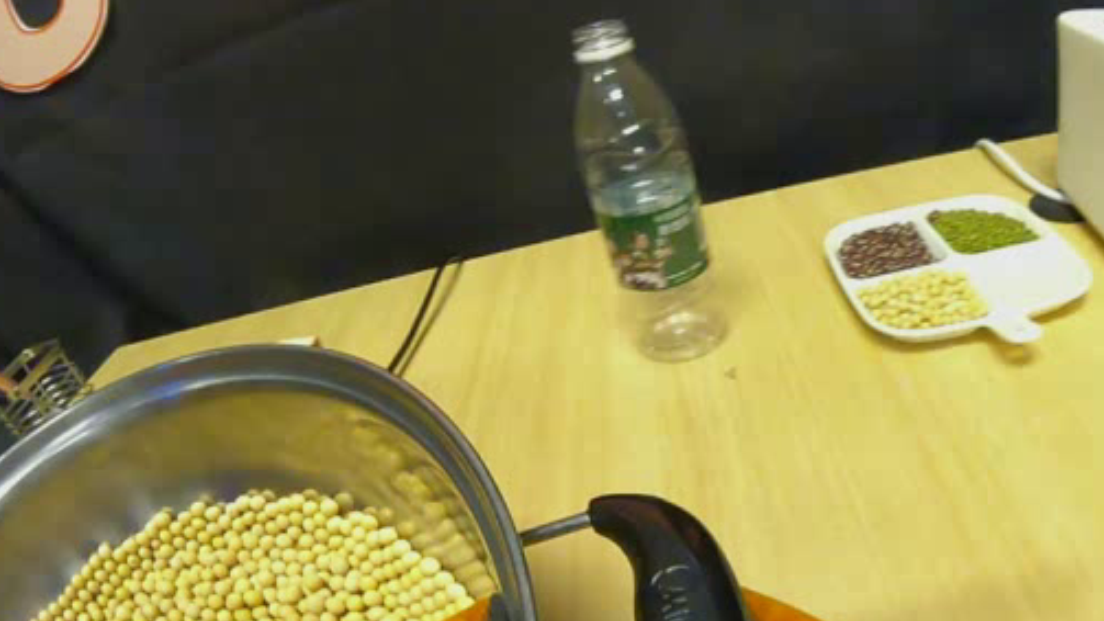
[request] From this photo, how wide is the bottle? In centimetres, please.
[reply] roughly 5.9 centimetres
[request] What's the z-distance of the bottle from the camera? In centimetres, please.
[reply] roughly 37.0 centimetres
